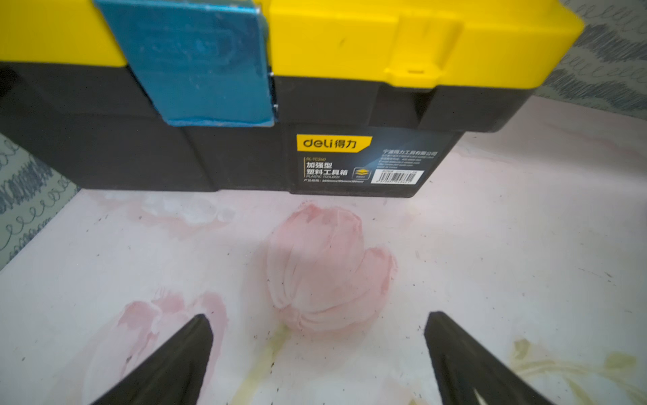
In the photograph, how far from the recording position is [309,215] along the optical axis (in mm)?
220

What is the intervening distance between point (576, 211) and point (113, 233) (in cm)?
45.8

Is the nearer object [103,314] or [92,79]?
[92,79]

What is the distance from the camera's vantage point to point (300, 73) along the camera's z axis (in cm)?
10.8

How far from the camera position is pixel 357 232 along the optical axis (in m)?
0.214

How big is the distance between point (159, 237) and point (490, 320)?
0.937 feet

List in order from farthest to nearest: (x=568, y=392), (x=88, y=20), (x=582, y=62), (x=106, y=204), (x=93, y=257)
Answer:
1. (x=582, y=62)
2. (x=106, y=204)
3. (x=93, y=257)
4. (x=568, y=392)
5. (x=88, y=20)

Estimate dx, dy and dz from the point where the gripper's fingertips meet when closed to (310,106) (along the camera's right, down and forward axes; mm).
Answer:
(-5, -97, 29)

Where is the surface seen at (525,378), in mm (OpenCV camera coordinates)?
(148, 121, 163)

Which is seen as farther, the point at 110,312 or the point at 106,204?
the point at 106,204

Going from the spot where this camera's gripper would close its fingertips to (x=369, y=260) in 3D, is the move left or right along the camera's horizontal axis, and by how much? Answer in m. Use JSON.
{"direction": "right", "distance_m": 0.044}

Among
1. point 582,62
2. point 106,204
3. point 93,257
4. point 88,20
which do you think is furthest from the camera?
point 582,62

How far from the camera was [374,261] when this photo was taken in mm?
200

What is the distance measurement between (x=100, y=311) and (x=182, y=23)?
0.199 metres

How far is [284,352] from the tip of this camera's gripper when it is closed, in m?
0.089

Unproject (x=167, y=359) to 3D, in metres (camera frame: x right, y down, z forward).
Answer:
(-0.047, 0.047, 0.071)

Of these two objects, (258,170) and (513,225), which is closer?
(258,170)

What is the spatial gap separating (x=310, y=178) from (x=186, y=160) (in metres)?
0.099

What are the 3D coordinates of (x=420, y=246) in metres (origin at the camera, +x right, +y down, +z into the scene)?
(0.094, 0.042, 0.211)

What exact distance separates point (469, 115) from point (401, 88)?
4.8cm

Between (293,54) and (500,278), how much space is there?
9.21 inches

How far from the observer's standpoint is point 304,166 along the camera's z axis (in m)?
0.186

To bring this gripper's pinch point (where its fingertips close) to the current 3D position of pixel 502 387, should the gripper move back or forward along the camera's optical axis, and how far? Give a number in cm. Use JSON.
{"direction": "back", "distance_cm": 3.6}

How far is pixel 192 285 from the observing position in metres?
0.183

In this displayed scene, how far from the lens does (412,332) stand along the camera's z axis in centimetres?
17.4

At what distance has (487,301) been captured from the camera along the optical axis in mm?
188

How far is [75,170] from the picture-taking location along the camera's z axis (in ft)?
0.608
